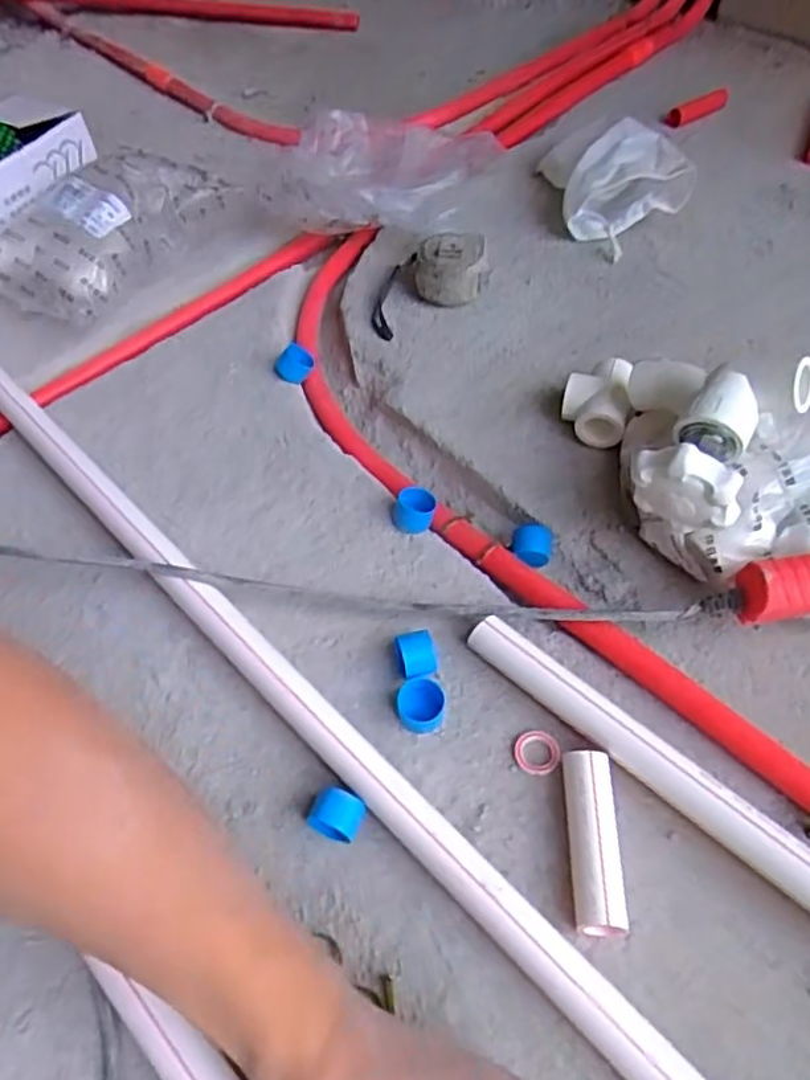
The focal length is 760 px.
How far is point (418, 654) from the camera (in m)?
0.458
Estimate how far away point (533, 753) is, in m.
0.441
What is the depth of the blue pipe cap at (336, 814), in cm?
42.0
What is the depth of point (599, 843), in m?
0.392
